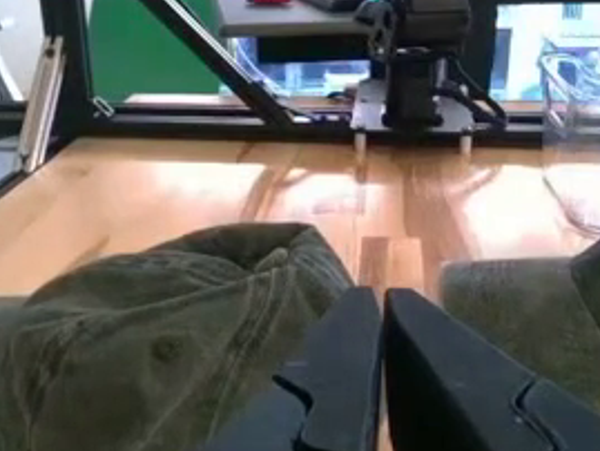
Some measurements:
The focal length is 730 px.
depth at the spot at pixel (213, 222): 0.598 m.
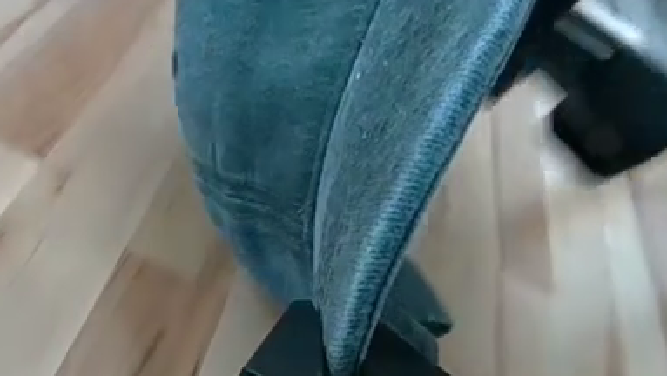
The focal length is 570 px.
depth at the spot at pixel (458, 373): 0.266 m.
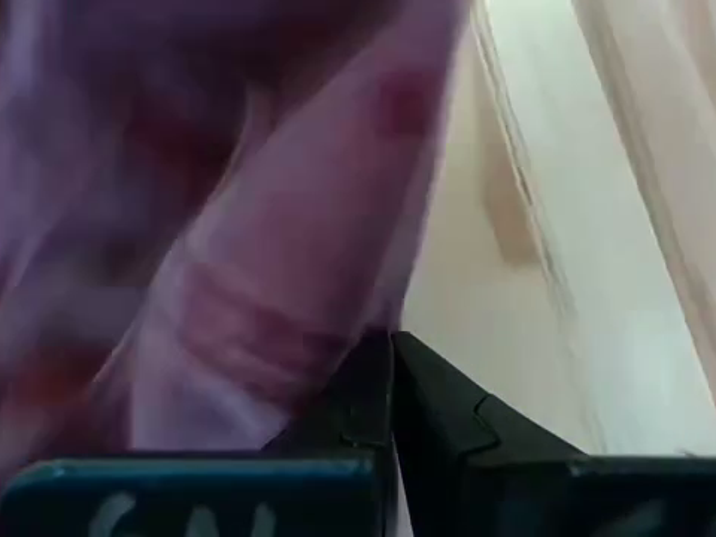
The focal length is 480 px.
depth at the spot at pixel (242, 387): 0.116 m.
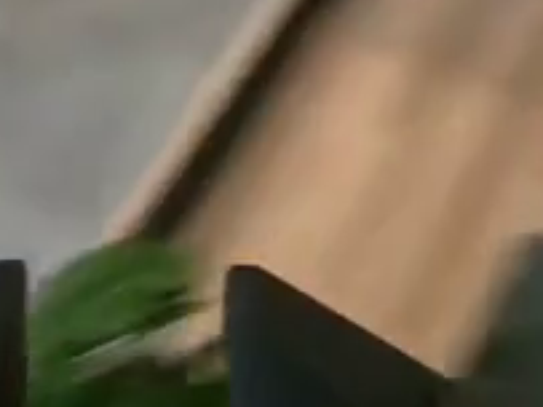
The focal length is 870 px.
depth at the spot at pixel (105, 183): 1.827 m.
